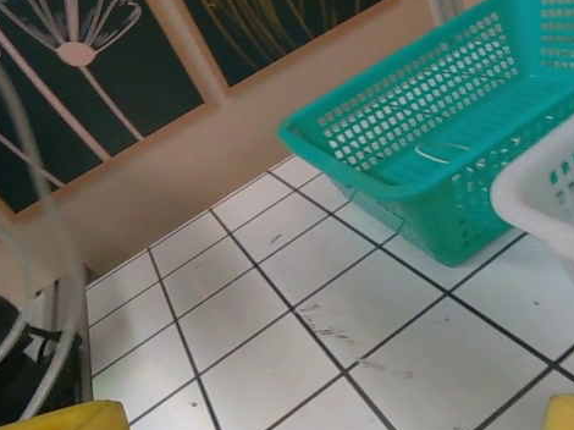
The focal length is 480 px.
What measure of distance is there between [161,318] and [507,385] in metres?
0.360

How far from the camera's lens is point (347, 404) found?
1.054ft

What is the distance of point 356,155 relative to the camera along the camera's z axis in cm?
54.4

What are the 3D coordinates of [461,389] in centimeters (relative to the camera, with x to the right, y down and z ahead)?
(11.0, 11.0, 29.1)

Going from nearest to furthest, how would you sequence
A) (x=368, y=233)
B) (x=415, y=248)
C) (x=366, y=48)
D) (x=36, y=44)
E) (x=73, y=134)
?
(x=415, y=248) < (x=368, y=233) < (x=36, y=44) < (x=73, y=134) < (x=366, y=48)

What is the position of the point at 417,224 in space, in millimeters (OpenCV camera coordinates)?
(96, 7, 348)

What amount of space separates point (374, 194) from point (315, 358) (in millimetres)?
139

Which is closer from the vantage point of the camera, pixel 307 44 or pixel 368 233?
pixel 368 233

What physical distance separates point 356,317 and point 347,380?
6.2 centimetres

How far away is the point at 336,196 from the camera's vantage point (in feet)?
1.849

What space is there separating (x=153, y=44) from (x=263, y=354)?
1.589ft

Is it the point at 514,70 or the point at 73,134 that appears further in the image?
the point at 73,134

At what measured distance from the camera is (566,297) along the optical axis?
0.308 metres

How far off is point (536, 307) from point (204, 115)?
0.561 m

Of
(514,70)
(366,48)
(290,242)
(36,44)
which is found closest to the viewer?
(290,242)

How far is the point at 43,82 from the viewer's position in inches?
25.91

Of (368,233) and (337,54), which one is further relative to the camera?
(337,54)

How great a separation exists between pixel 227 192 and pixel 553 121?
543mm

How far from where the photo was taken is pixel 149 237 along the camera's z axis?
76.5 cm

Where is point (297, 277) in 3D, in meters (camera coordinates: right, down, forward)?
(0.011, 0.061, 0.468)

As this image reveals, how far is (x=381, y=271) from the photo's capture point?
0.417 meters

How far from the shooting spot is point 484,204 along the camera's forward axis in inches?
13.62

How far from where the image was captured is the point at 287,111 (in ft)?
2.572
